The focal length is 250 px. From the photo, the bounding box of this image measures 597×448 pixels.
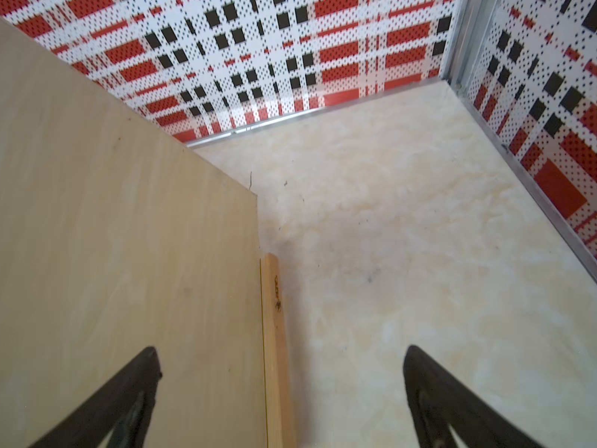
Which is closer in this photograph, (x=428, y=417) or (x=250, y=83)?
(x=428, y=417)

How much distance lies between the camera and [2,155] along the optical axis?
129mm

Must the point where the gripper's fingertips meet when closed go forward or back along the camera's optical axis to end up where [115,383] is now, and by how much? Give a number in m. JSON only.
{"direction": "back", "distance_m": 0.025}

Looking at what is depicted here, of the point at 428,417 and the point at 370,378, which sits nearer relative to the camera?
the point at 428,417

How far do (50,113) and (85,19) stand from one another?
1.147 feet

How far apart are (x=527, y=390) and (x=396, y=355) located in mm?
105

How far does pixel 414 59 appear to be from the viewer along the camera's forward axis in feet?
1.560

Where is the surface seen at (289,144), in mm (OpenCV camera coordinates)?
(-18, -136, 459)

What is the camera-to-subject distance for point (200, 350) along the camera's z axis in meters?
0.189

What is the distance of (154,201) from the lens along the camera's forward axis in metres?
0.204

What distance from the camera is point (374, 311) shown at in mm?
293

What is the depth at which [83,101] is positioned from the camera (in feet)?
0.599

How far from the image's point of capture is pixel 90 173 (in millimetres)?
167

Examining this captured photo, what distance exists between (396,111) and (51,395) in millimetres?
513

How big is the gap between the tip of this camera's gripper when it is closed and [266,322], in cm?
16.6

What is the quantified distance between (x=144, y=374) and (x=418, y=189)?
36.5 centimetres

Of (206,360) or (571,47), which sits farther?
(571,47)

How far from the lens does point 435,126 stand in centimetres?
41.2

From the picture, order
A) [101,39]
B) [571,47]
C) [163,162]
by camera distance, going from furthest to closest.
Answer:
[101,39], [571,47], [163,162]

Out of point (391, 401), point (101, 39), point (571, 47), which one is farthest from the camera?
point (101, 39)

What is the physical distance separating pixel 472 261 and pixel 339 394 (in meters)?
0.201

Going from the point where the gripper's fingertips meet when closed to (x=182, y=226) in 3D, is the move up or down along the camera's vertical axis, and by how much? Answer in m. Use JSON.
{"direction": "up", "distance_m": 0.048}

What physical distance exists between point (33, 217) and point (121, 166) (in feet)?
0.231

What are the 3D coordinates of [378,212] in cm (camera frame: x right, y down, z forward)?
(10.8, -1.5, 35.4)

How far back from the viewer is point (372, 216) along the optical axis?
0.353 metres

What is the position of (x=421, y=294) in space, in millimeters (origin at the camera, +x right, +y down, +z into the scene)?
(135, 73, 294)

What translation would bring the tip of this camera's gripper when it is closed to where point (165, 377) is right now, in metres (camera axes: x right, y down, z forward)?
(-0.081, 0.045, 0.065)
